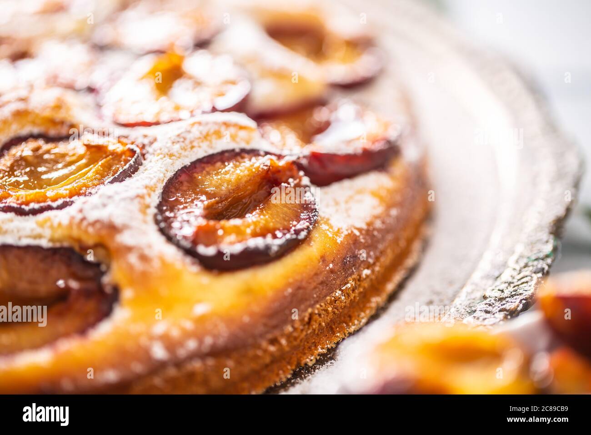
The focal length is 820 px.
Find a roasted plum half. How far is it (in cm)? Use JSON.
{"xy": [449, 361], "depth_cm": 20.8}
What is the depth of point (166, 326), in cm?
22.0
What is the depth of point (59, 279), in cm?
22.8
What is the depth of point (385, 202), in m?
0.28
